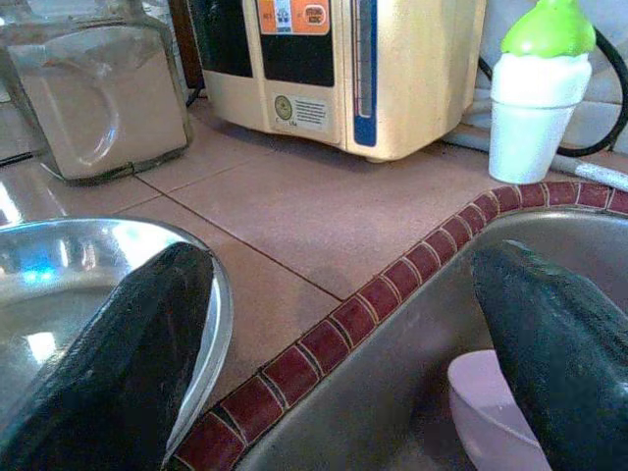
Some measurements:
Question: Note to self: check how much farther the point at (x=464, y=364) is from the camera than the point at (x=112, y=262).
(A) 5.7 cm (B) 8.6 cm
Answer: (A) 5.7 cm

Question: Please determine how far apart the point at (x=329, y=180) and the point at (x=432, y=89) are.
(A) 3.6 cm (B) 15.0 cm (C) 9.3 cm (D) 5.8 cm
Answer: (C) 9.3 cm

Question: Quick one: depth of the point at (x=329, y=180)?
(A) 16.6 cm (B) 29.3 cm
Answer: (B) 29.3 cm

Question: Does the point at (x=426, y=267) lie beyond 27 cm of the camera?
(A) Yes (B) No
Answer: (B) No

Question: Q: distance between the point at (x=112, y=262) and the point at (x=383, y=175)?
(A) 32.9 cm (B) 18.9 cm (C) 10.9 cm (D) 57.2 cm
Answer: (B) 18.9 cm

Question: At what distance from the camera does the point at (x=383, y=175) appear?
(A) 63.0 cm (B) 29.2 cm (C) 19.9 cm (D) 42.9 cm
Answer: (B) 29.2 cm

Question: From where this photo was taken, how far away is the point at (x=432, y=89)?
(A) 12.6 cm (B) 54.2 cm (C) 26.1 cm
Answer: (C) 26.1 cm

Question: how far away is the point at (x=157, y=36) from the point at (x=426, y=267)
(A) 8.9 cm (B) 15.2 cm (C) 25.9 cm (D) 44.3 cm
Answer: (C) 25.9 cm

